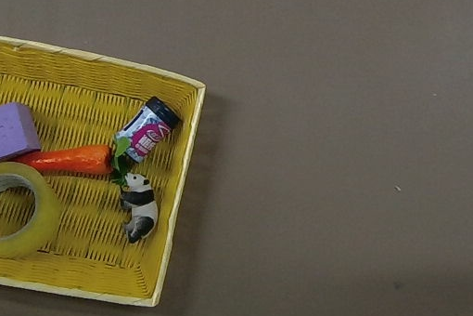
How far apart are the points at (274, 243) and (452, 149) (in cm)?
27.5
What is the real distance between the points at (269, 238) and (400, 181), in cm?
19.3
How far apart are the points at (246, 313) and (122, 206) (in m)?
0.217
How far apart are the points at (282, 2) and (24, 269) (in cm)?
48.6
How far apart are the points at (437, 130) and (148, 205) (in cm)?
40.3
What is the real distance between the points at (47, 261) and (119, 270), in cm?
9.1
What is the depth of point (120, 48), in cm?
88.7
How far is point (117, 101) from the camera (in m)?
0.869
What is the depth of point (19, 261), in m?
0.802
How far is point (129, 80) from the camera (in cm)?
85.0
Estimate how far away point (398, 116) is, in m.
0.883
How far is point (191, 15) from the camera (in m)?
0.895
